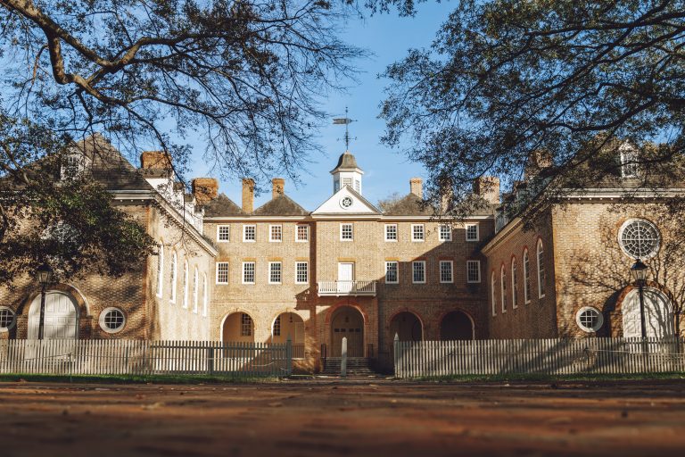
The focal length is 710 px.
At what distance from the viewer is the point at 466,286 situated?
41844mm

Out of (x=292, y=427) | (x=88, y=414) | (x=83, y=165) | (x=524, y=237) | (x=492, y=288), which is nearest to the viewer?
(x=292, y=427)

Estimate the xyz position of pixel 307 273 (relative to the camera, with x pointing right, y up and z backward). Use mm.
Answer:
(-2123, -2714, -42500)

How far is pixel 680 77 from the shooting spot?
13.9m

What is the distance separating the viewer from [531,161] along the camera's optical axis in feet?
52.4

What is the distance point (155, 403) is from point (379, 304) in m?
34.8

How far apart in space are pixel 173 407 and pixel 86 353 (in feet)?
62.7

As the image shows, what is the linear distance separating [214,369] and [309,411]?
19.7 m

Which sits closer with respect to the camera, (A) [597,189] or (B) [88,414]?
(B) [88,414]

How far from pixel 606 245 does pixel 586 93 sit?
545 inches

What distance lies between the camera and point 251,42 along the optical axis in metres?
13.4

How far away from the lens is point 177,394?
9.71 meters

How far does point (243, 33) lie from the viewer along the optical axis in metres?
13.1

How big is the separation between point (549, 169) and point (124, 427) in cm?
1311

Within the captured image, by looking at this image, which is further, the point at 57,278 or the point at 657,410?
the point at 57,278

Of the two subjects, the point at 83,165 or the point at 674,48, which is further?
the point at 83,165

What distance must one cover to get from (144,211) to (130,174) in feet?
5.72

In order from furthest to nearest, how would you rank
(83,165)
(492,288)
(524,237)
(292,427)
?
(492,288), (524,237), (83,165), (292,427)

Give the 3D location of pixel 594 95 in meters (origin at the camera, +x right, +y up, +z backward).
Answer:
(5.20, 2.73, -14.55)

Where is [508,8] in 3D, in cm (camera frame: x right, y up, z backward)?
(315, 417, -1337)

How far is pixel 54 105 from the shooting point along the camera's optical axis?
599 inches

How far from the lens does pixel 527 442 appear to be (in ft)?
12.5

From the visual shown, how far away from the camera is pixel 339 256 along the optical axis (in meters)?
41.7
